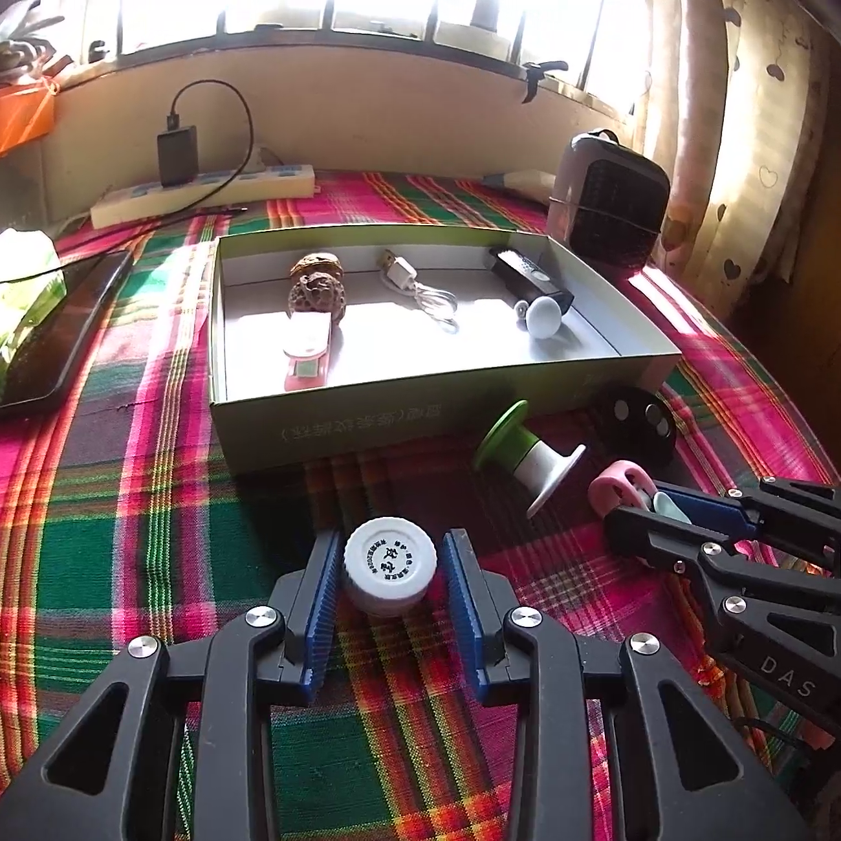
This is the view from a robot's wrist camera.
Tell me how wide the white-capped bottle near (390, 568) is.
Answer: 0.026 m.
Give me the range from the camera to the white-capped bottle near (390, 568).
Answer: 0.109 m.
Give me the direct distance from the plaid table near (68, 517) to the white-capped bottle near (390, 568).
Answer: 0.128 m.
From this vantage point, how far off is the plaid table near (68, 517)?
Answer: 0.117 m.
